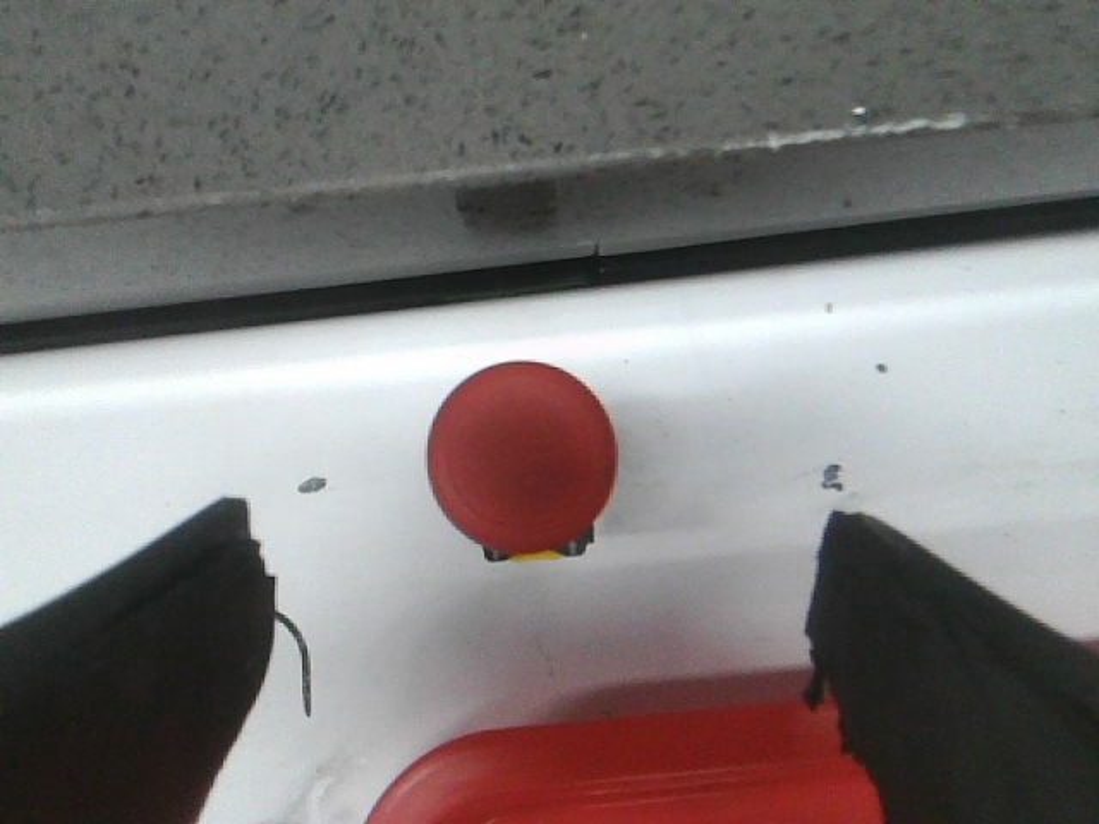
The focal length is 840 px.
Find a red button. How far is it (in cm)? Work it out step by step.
Position in the image: (521, 445)
Edges: (522, 363), (522, 551)
Span in pixels = 551 - 363 = 188 px
Actual span ≈ 3.8 cm
Distance = focal length × actual span / span in pixels = 840 × 3.8 / 188 = 17.0 cm
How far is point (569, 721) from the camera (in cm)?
21.8
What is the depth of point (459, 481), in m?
0.164
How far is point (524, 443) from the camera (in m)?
0.167
